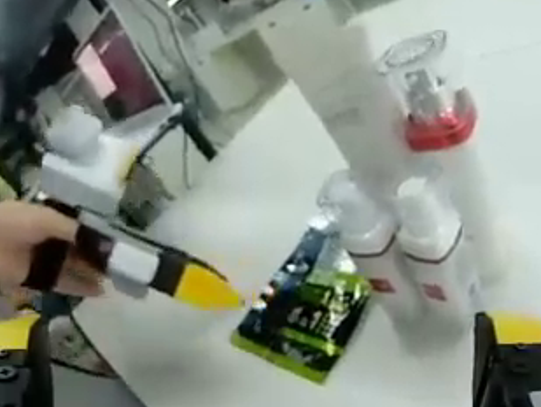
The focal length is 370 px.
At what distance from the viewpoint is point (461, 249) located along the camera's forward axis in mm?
175

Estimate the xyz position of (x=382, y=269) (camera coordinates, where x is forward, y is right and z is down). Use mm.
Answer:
(205, 64, 39)

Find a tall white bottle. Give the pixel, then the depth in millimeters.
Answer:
(345, 95), 199 millimeters

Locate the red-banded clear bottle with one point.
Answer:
[433, 113]

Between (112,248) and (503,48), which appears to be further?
(503,48)

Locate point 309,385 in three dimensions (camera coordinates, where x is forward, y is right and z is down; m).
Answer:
(0.248, 0.028, 0.133)

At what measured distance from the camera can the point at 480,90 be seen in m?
0.394

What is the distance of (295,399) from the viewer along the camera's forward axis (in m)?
0.244

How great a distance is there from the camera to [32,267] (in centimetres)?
25.7

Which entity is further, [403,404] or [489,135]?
[489,135]

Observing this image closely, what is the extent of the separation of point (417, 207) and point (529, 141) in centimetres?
22.0

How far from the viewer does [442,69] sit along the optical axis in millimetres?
157

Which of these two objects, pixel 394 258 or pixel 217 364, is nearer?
pixel 394 258

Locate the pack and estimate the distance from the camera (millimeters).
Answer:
[310,314], 297 millimeters

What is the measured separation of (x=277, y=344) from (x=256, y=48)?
3.388 metres

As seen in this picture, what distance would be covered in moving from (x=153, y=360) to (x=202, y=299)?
0.146 metres

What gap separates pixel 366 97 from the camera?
19.2 cm

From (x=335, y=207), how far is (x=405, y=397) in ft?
0.428

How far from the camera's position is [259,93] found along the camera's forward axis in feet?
11.987

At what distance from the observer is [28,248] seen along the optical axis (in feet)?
0.818
